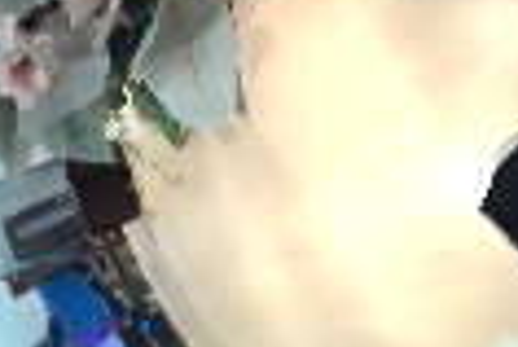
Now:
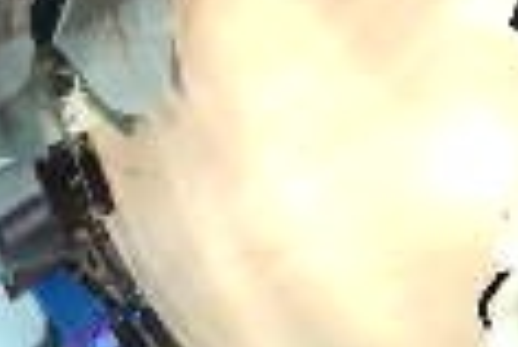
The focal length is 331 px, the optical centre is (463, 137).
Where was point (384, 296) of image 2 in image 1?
[411, 289]
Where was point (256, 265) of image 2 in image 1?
[297, 267]
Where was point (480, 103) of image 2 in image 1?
[493, 144]
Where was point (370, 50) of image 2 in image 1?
[417, 103]
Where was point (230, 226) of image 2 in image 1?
[276, 232]
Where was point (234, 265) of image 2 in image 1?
[273, 268]
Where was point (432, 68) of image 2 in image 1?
[461, 118]
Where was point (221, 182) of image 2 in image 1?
[274, 194]
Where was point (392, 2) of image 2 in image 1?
[435, 71]
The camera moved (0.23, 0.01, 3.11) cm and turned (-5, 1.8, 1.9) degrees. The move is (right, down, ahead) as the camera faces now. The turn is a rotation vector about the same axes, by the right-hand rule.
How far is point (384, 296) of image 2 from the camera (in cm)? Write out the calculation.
In image 1: (411, 289)
Lens distortion: too large to triangulate
Depth by eye ≈ 9.7 cm
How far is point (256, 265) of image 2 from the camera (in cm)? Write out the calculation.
In image 1: (297, 267)
Lens distortion: too large to triangulate
Depth by eye ≈ 12.7 cm
